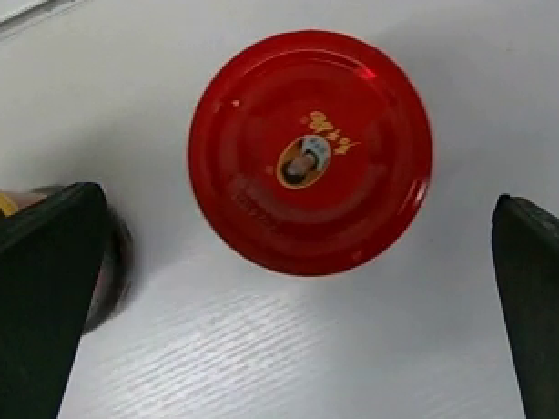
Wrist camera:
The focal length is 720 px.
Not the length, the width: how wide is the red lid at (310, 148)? Roughly 2.5 inches
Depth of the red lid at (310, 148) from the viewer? Roughly 7.4 inches
